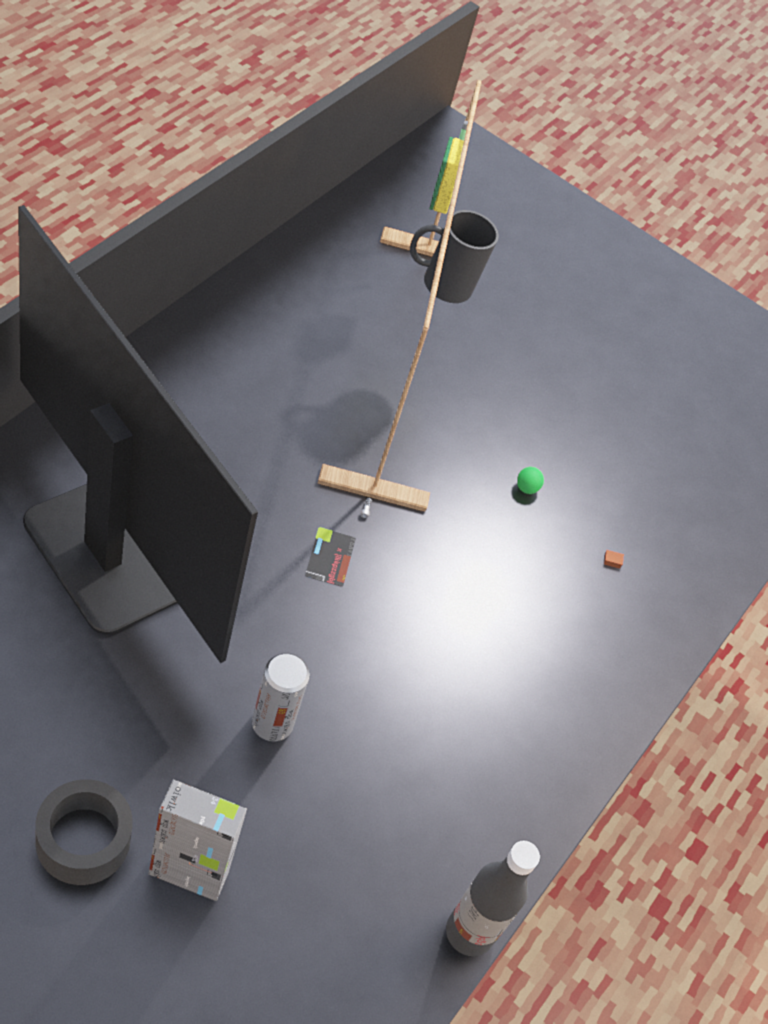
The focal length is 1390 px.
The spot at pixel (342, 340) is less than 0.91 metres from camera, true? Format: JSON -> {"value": false}
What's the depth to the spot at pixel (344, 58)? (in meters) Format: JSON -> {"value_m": 4.13}
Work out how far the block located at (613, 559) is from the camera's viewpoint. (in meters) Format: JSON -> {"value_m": 1.99}
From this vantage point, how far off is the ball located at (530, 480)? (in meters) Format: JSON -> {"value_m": 2.01}
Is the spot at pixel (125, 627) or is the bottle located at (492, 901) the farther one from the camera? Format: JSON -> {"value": "spot at pixel (125, 627)"}
